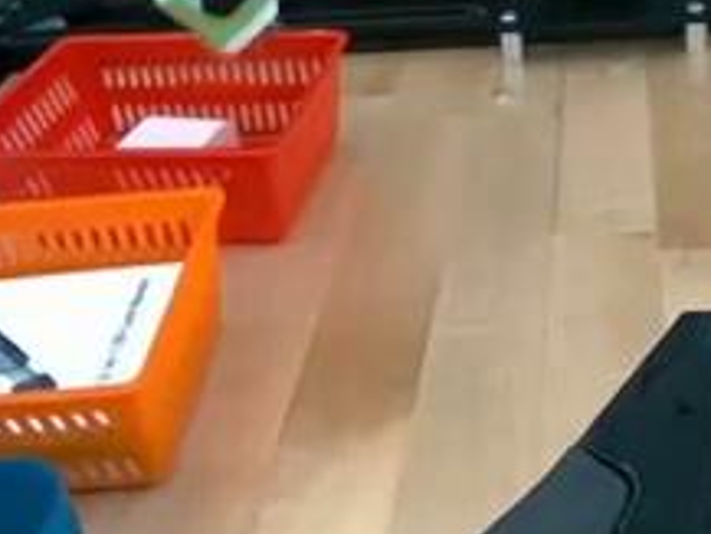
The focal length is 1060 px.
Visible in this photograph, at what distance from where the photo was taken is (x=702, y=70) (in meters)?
0.561

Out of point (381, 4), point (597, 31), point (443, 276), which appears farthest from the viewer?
point (381, 4)

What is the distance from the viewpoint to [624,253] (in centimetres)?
44.7

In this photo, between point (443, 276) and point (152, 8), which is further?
point (152, 8)

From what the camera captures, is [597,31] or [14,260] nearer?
[14,260]

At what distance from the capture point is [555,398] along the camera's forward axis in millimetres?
391

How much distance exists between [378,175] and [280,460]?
18.1 cm

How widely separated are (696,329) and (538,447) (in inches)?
11.20

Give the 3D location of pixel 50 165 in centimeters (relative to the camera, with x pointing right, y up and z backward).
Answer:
(-12.6, 4.5, -49.3)

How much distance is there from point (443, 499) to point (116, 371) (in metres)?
0.123

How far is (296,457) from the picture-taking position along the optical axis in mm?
397

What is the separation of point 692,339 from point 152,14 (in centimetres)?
65.6

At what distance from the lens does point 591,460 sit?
7.1 centimetres

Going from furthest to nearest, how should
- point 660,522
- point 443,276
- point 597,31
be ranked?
point 597,31 > point 443,276 > point 660,522

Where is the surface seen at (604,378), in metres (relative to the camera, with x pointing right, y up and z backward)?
(0.093, -0.042, -0.393)

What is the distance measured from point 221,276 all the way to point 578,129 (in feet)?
0.623

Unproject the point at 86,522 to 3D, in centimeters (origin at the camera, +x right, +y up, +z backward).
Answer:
(-8.7, -8.5, -39.4)

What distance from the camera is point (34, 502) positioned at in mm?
326

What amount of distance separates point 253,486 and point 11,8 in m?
0.451

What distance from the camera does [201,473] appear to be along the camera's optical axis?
0.400 metres

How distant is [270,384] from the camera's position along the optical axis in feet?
1.409

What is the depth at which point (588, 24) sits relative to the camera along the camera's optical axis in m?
0.591

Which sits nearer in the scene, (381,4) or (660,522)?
(660,522)
